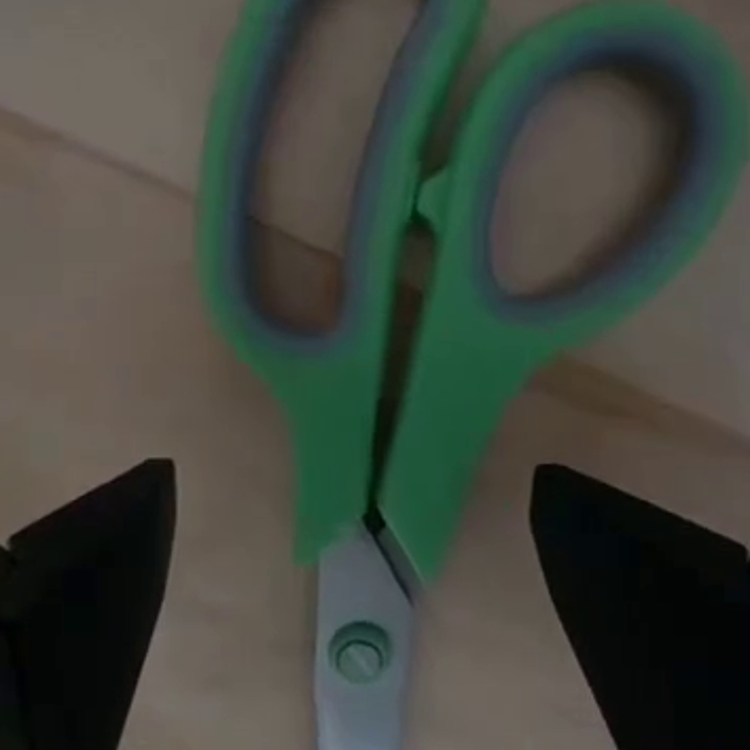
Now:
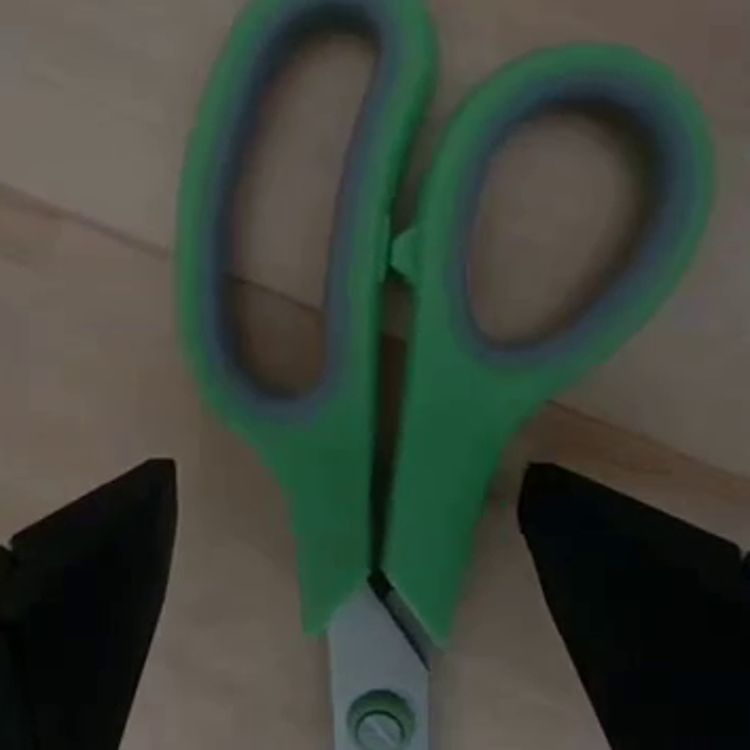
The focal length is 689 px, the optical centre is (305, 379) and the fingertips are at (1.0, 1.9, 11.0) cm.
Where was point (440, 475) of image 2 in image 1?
[445, 422]
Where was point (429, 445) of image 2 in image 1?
[436, 392]
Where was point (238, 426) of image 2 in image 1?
[250, 360]
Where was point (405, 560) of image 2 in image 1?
[400, 502]
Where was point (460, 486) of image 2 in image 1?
[462, 435]
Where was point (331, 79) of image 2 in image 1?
[370, 17]
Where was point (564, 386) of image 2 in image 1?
[578, 343]
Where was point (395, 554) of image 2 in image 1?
[390, 494]
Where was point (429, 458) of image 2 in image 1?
[435, 405]
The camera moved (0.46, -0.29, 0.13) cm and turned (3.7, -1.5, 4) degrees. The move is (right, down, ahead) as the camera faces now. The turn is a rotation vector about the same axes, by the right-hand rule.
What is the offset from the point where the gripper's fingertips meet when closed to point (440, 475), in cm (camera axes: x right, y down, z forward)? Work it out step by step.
In image 1: (445, 422)
Lens distortion: small
Without the rotation = (445, 422) rotated by (-3.7, 1.5, -4) degrees = (469, 457)
Parallax in x = 469 - 440 = 29 px
Pixels from centre = 469 - 305 = 164 px
Depth = (focal length * move right - pixels from centre * move ahead) / parallax = (689 * 0.46 - 164 * 0.13) / 29 = (316.94 - 21.32) / 29 = 295.62 / 29 = 10.2 cm
Right of the camera = (x - centre x) * depth / focal length = (440 - 305) * 10.2 / 689 = 2.0 cm
Down from the camera = (y - centre y) * depth / focal length = (475 - 379) * 10.2 / 689 = 1.4 cm
Offset = (right, down, depth) - fingertips = (2.0, 1.4, 10.2) - (1.0, 1.9, 11.0) = (1.0, -0.5, -0.8) cm
Between the fingers? yes
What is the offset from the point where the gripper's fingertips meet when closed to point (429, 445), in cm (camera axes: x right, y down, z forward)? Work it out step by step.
In image 1: (436, 392)
Lens distortion: small
Without the rotation = (436, 392) rotated by (-3.7, 1.5, -4) degrees = (457, 427)
Parallax in x = 457 - 429 = 28 px
Pixels from centre = 457 - 305 = 152 px
Depth = (focal length * move right - pixels from centre * move ahead) / parallax = (689 * 0.46 - 152 * 0.13) / 28 = (316.94 - 19.76) / 28 = 297.18 / 28 = 10.6 cm
Right of the camera = (x - centre x) * depth / focal length = (429 - 305) * 10.6 / 689 = 1.9 cm
Down from the camera = (y - centre y) * depth / focal length = (445 - 379) * 10.6 / 689 = 1.0 cm
Offset = (right, down, depth) - fingertips = (1.9, 1.0, 10.6) - (1.0, 1.9, 11.0) = (0.9, -0.9, -0.4) cm
Between the fingers? yes
